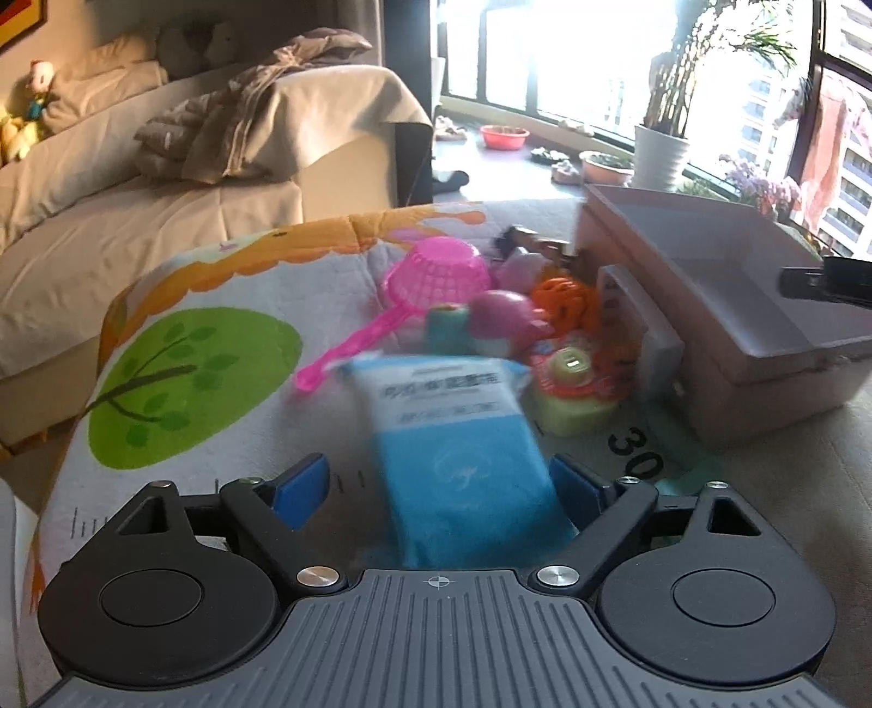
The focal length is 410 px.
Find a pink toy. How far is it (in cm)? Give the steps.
Location: (507, 323)
Opposite edges: (469, 335), (536, 308)
Apparent span = √((536 - 469)² + (335 - 308)²) = 72 px
True span ≈ 4.0 cm
Distance from the camera = focal length × true span / apparent span = 410 × 4.0 / 72 = 22.8 cm
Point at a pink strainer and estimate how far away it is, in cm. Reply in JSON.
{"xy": [443, 269], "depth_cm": 26.1}
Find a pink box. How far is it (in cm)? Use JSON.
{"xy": [767, 360], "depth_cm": 14.0}
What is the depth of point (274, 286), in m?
0.28
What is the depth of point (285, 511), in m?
0.10
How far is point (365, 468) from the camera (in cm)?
18.0
